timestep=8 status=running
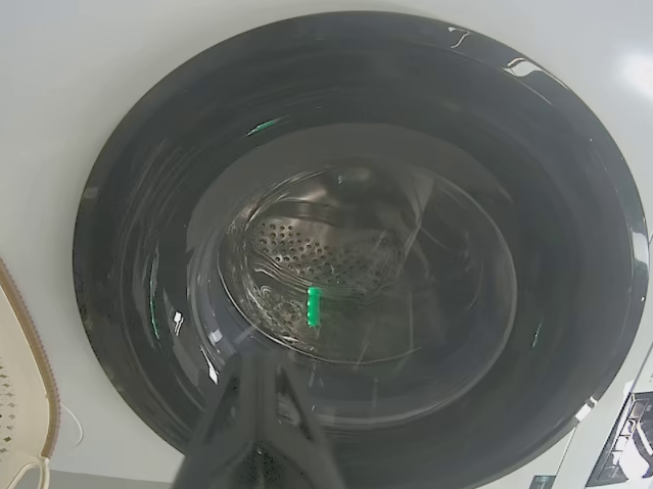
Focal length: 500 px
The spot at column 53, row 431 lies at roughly 0.50 metres from the camera.
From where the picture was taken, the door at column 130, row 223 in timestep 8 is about 0.39 metres away.
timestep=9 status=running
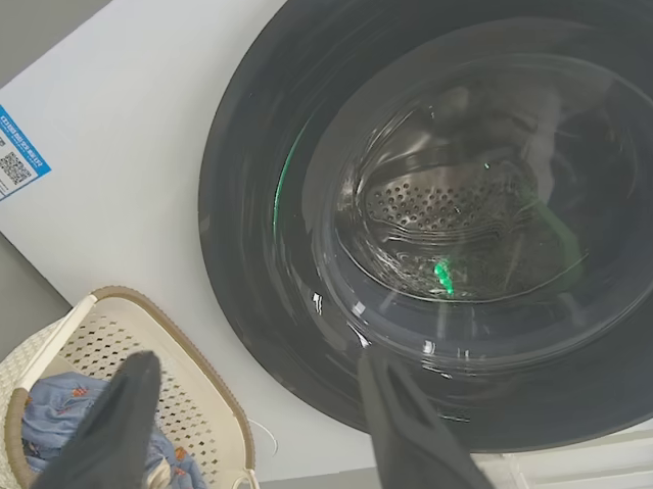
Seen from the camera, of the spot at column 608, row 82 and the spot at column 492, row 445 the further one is the spot at column 492, row 445.
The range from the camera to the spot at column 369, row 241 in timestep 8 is 0.48 metres.
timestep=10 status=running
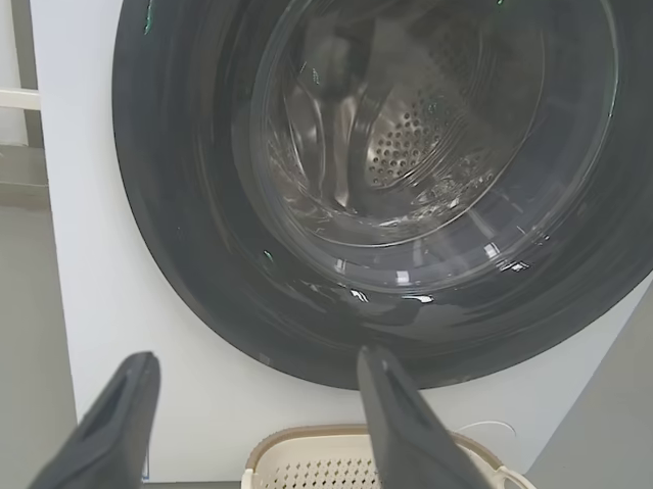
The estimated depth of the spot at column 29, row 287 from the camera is 0.85 metres.
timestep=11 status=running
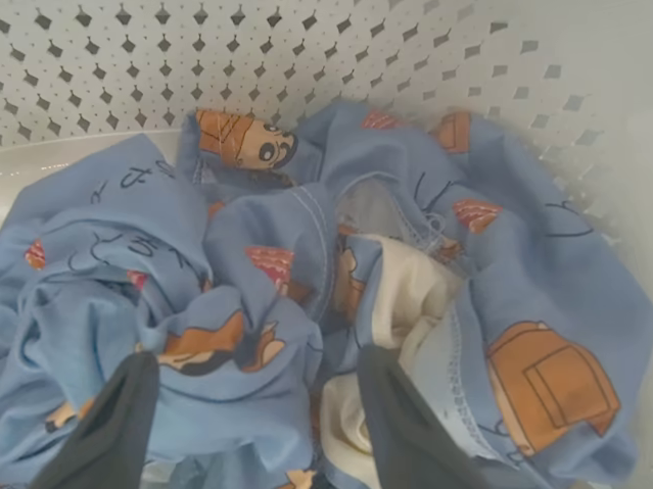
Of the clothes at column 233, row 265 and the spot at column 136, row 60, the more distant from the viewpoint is the spot at column 136, row 60.
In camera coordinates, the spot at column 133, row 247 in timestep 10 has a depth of 0.40 metres.
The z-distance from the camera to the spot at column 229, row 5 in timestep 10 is 0.33 metres.
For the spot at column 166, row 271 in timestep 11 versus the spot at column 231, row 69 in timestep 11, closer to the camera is the spot at column 166, row 271 in timestep 11.
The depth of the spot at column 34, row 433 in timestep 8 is 0.50 metres.
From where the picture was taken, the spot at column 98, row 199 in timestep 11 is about 0.15 metres away.
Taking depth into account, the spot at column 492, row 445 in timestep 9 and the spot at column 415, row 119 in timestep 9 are 0.33 metres apart.
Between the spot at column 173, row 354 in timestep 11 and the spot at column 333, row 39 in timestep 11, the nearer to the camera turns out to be the spot at column 173, row 354 in timestep 11.
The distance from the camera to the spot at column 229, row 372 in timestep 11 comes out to 0.12 metres.
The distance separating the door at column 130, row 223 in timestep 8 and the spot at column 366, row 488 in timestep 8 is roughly 0.36 metres.
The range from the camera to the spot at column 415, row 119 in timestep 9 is 0.43 metres.
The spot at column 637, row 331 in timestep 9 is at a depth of 0.47 metres.
